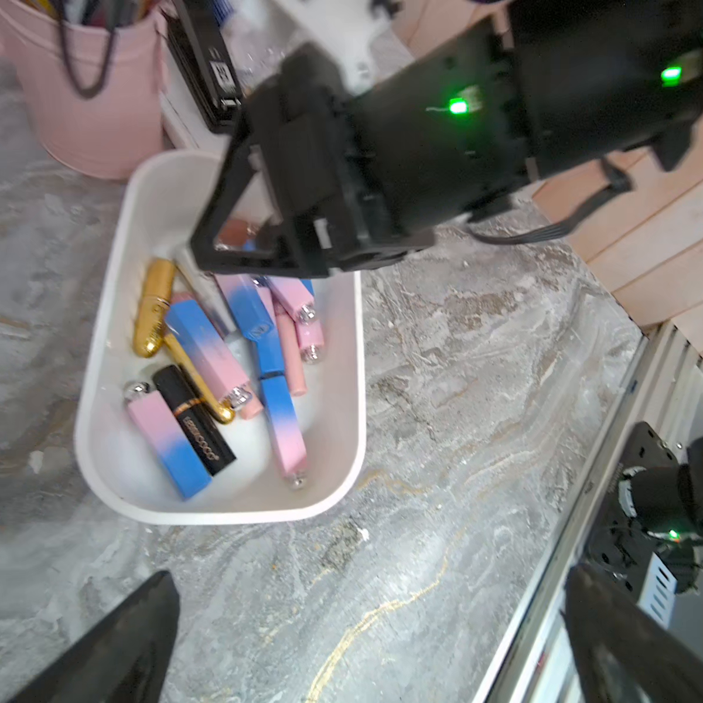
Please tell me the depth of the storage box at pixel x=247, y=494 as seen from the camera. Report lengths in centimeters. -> 28.1
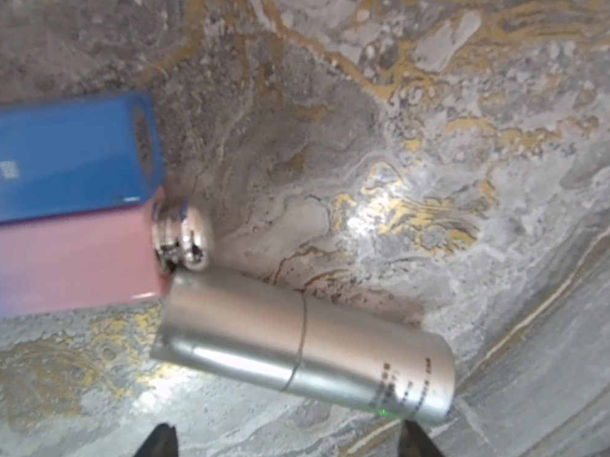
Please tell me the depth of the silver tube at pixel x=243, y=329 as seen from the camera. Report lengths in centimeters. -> 9.3
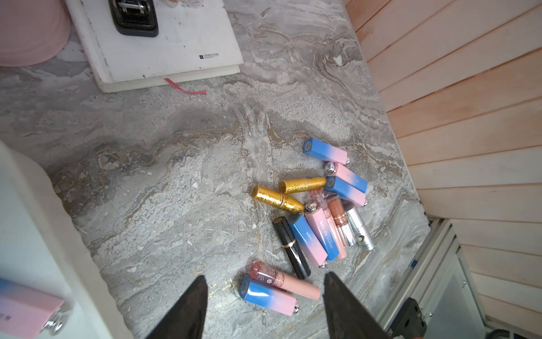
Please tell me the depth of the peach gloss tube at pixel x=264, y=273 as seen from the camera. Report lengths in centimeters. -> 23.0
